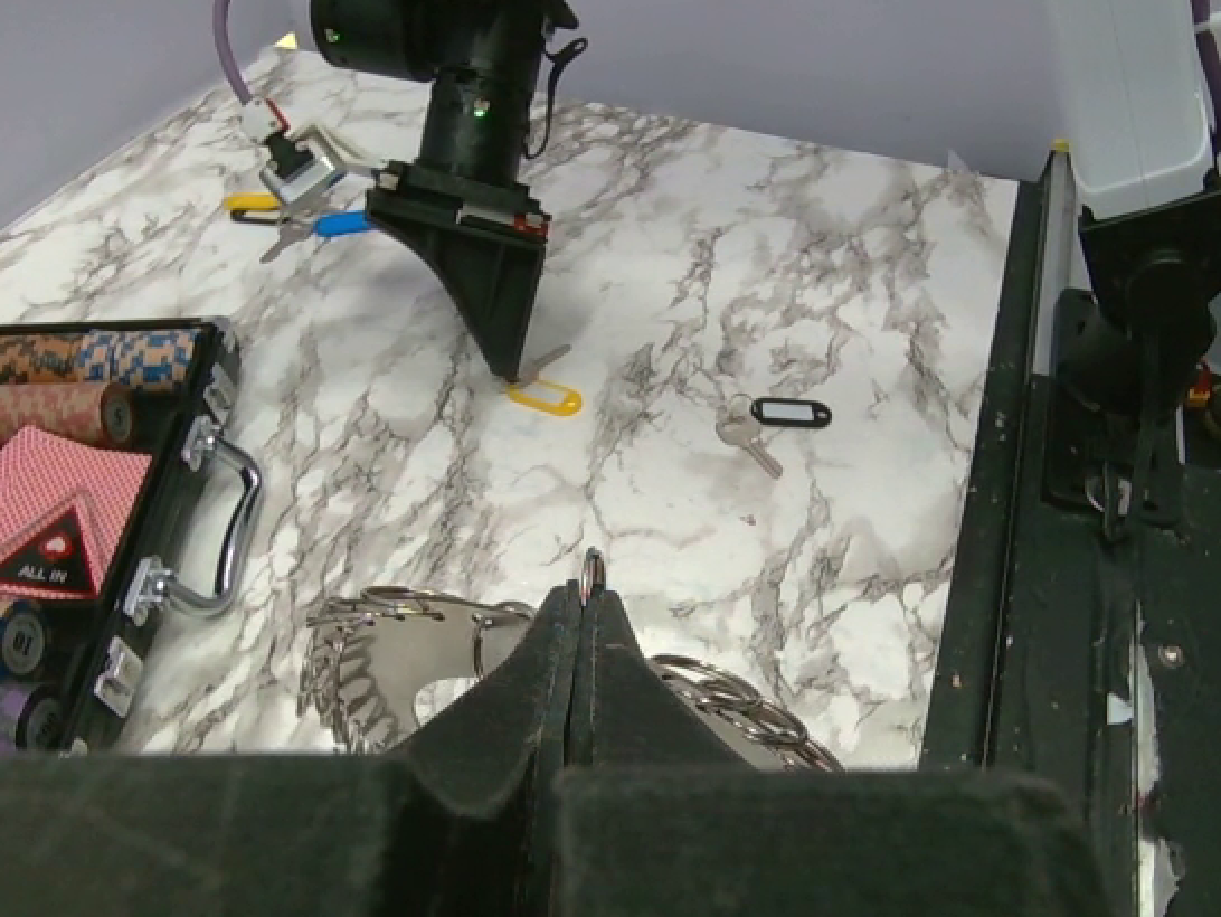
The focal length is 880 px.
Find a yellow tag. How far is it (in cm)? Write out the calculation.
Location: (544, 396)
Edge pixels: (511, 387), (580, 406)
Apparent span = √((580 − 511)² + (406 − 387)²) = 72 px
True span ≈ 4.6 cm
Depth = focal length × true span / apparent span = 880 × 4.6 / 72 = 56.2 cm
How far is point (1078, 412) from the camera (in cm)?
51.5
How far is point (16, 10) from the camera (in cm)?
62.7
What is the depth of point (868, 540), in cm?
46.5
